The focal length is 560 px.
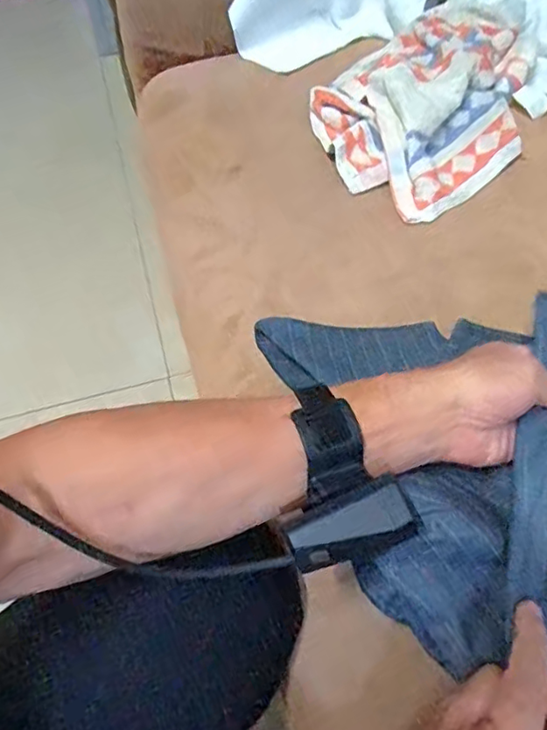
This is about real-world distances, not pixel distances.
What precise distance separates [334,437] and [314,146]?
0.407m

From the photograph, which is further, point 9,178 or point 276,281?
point 9,178

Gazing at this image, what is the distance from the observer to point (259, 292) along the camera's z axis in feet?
1.841

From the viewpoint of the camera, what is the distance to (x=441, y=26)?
2.230 feet

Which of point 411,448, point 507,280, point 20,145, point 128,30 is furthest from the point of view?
point 20,145

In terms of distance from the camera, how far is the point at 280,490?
13.17 inches

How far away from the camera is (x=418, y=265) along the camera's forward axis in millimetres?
533

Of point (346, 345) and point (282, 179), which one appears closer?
point (346, 345)

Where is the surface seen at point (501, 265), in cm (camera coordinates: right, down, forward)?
(22.1, -9.7, 52.8)

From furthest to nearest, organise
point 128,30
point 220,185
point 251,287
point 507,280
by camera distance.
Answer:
1. point 128,30
2. point 220,185
3. point 251,287
4. point 507,280

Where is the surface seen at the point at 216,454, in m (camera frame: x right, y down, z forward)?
(-0.030, 0.047, 0.310)

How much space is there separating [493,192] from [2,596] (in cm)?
55.6

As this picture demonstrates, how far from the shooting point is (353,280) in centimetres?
53.6

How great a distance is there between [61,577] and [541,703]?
9.86 inches

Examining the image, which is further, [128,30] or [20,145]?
[20,145]

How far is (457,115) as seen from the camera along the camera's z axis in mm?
612

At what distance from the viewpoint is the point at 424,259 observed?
53.5 cm

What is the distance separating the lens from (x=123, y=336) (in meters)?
1.024

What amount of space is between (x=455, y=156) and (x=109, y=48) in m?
1.335

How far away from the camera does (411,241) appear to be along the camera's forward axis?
0.549 metres

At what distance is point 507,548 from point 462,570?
0.033 metres

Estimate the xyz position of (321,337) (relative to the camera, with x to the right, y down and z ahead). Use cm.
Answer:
(4.1, -2.4, 46.1)

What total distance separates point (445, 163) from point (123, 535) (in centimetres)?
50.3
